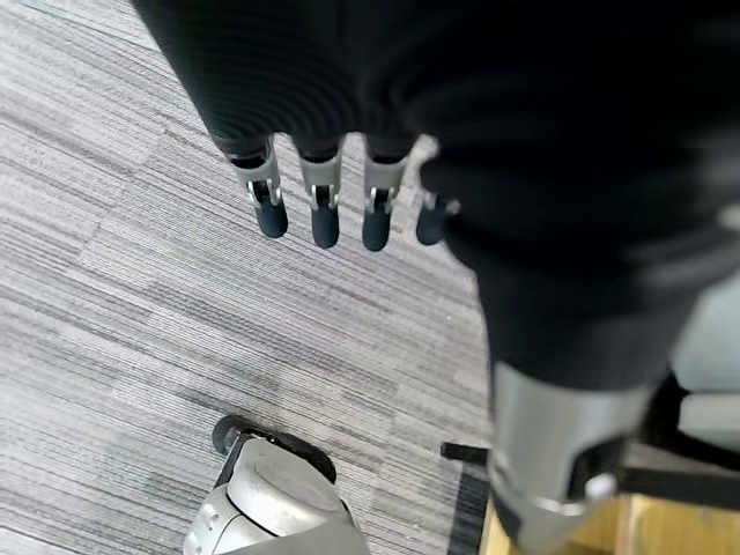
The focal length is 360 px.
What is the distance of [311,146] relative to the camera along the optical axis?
118mm

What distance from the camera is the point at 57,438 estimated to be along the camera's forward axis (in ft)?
1.42

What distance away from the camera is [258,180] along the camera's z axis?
0.460 feet

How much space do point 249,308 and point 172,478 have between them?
0.23 m

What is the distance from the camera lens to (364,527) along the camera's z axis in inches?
19.88

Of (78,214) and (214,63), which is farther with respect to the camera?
(78,214)

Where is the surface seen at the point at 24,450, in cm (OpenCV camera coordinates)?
(-41.6, 17.8, 42.2)

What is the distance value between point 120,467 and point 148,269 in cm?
25.2

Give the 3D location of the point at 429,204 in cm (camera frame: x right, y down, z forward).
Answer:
(1.6, -2.9, 11.1)

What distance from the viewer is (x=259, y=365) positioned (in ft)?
1.67

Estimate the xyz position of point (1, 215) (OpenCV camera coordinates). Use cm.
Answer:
(-48.5, -10.8, 46.2)

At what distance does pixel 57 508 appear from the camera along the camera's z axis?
41.9 cm

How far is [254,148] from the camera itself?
0.11 metres

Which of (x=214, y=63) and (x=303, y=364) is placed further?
(x=303, y=364)

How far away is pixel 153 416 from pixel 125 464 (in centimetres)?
6.0

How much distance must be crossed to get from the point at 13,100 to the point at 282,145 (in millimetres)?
362

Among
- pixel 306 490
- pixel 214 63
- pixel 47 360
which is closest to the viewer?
pixel 214 63

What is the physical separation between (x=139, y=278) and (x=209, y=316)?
104 millimetres

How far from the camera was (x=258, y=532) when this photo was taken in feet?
0.66

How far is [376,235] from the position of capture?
7.38 inches

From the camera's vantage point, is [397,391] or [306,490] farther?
[397,391]

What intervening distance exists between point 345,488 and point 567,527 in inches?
19.14

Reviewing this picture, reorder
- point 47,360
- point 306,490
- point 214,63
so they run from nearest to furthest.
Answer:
point 214,63, point 306,490, point 47,360
